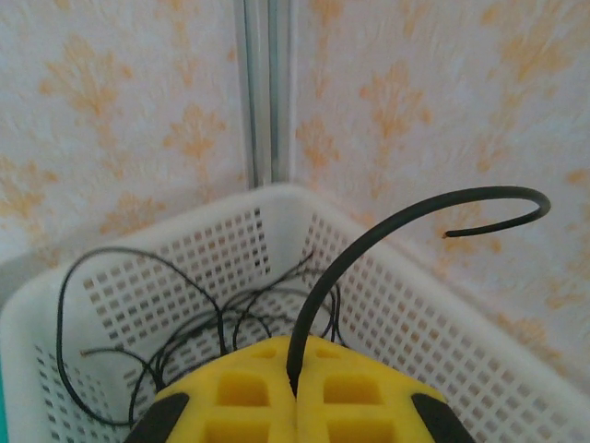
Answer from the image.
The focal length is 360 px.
[request] is the point at <342, 43> more distant from the lens than the point at <160, 349>
Reply YES or NO.
[reply] NO
[request] What is the distance between the camera and the white basket seen at <139, 295>?
[reply] ~0.307 m
[request] Please tell me the depth of the point at <231, 46> as seen from the camera.
[reply] ~0.299 m
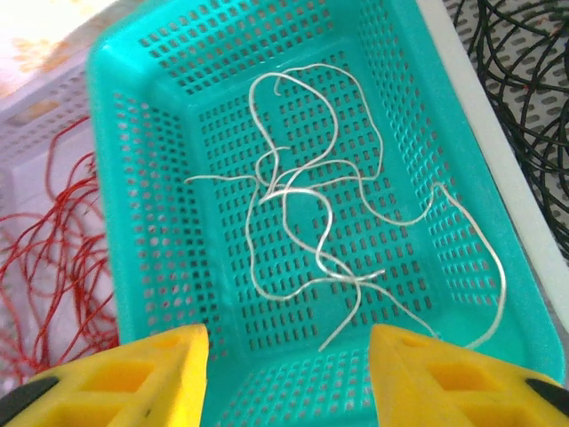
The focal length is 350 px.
[request] is the point at <68, 291> more distant from the lens than the point at <228, 326>
Reply YES or NO.
[reply] YES
[request] What is the distance between the camera and the point at <524, 62>?
[reply] ~0.278 m
[request] Please tell me the depth of the point at <534, 188> as seen from the camera.
[reply] ~0.266 m
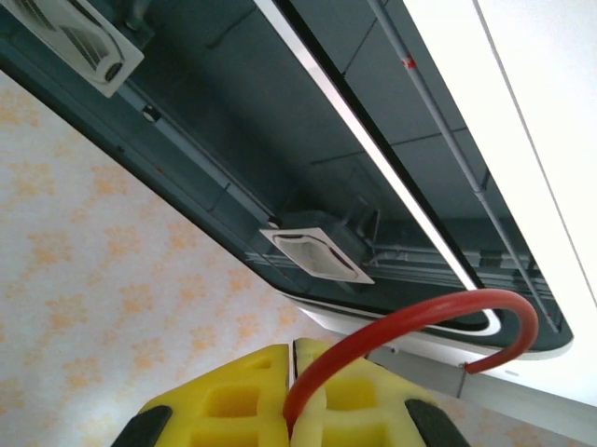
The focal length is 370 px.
[request] is the point at <23, 230> more distant from the lens than the point at <136, 397>
Reply YES or NO.
[reply] NO
[request] What is the distance between the camera and the point at <534, 238>?
[reply] ~1.884 m
[request] Please tell me the depth of the point at <334, 339> as seen from the camera.
[reply] ~0.865 m
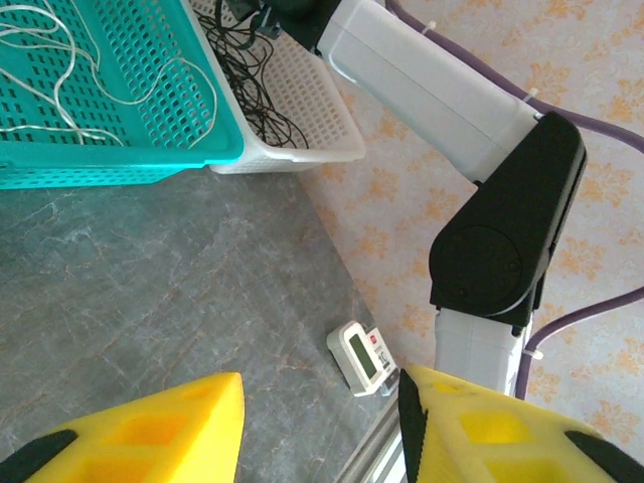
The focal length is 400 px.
[request] is the small white timer seen at <361, 356> more distant from the lens than the white basket seen at <322, 121>
Reply YES or NO.
[reply] NO
[request] What is the distance between the camera and the point at <236, 252>?
[reply] ~0.463 m
[request] Please tell me the depth of the point at <458, 225> as seen from the camera.
[reply] ~0.247 m
